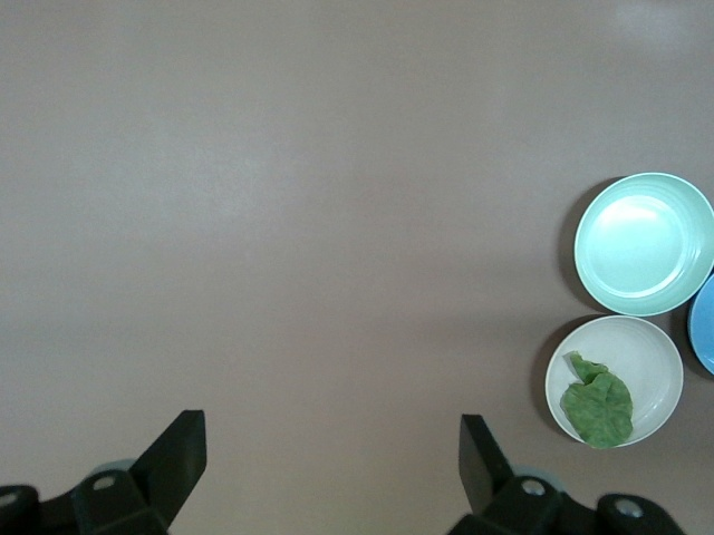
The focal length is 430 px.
Checking the surface at (22,391) against the surface at (49,516), the one with less depth is the surface at (49,516).
Looking through the camera, the surface at (633,285) is about 61.2 centimetres away.
Relative to the camera, the surface at (624,467) sits at a depth of 65.5 centimetres.
